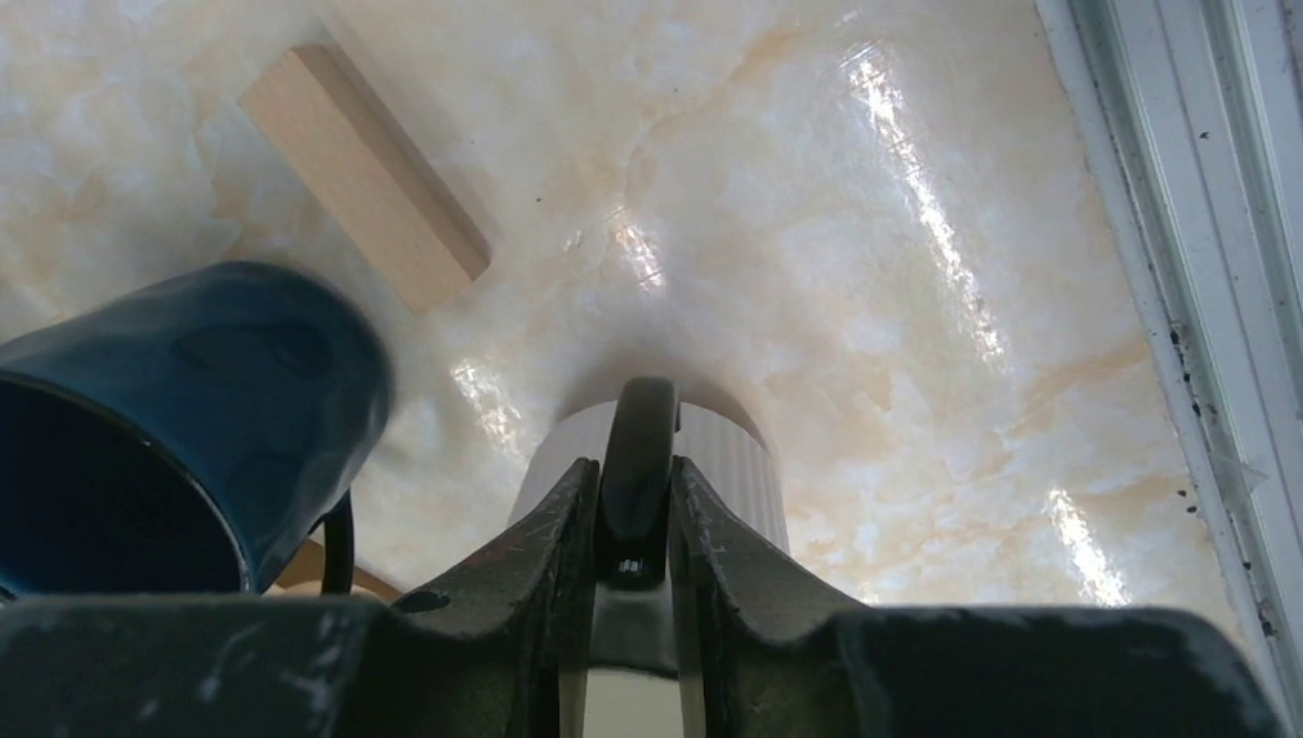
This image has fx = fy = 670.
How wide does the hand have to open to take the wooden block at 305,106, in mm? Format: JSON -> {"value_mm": 27}
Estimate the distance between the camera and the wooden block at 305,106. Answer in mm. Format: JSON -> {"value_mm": 175}
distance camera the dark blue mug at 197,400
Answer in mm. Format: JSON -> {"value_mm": 157}
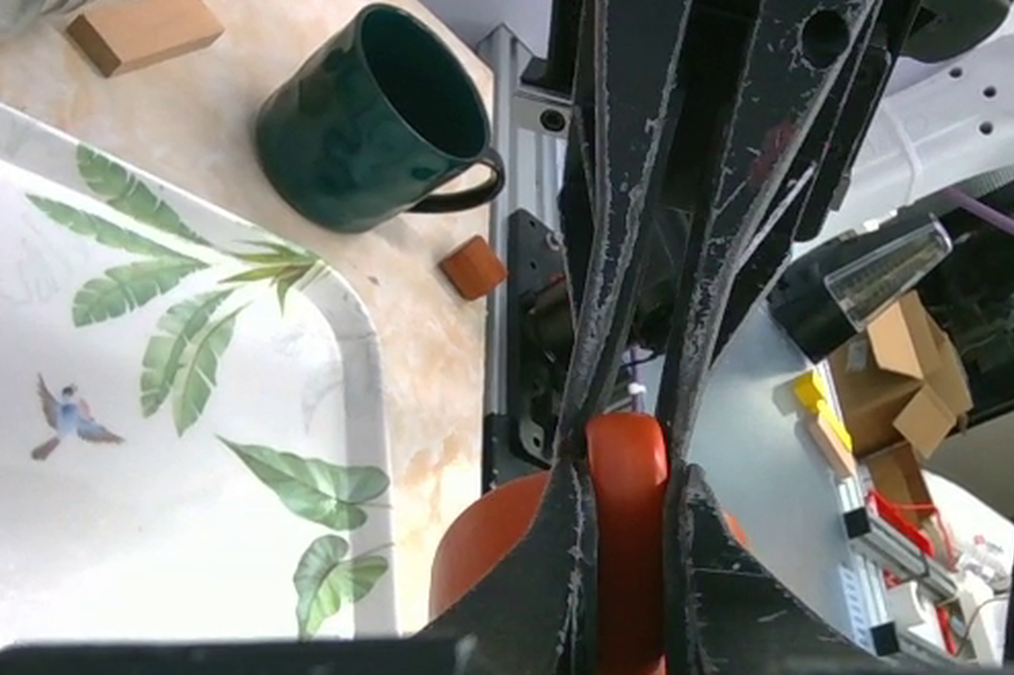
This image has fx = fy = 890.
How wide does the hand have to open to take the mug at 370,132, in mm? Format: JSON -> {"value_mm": 113}
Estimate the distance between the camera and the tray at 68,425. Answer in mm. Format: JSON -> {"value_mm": 299}
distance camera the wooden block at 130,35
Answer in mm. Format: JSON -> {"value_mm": 387}
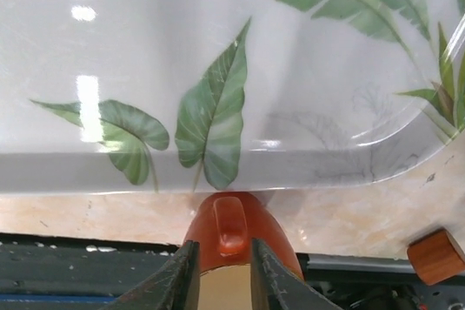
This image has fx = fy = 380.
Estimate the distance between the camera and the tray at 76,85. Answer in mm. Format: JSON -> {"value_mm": 146}
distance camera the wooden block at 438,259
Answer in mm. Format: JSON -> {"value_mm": 252}
